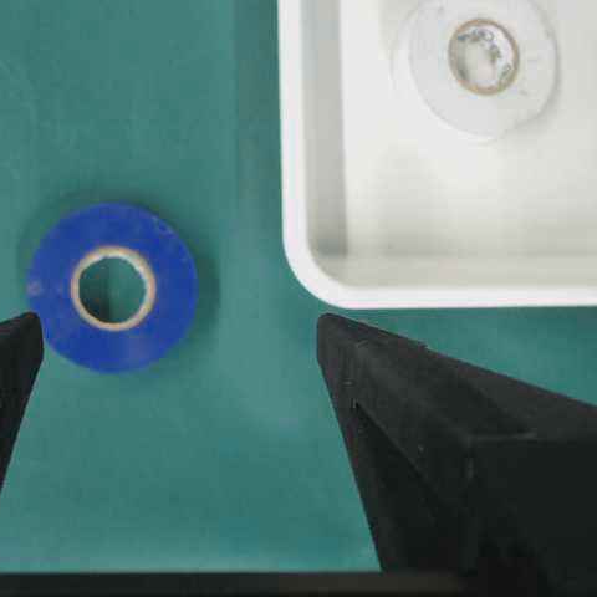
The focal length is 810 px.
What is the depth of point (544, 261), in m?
0.40
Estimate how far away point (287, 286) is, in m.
0.38
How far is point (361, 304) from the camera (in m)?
0.34
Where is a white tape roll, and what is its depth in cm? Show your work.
Position in the image: (476, 61)
Edges: (394, 70), (556, 70)
Size in the image = 556 − 394 = 162 px
Physical size ≈ 7.8 cm
Distance = focal length × physical size / size in the image = 810 × 7.8 / 162 = 39.0 cm
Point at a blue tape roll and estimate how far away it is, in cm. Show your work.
Position in the image: (112, 229)
Edges: (78, 213), (149, 362)
Size in the image = √((149 − 78)² + (362 − 213)²) = 165 px
Physical size ≈ 7.3 cm
Distance = focal length × physical size / size in the image = 810 × 7.3 / 165 = 35.8 cm
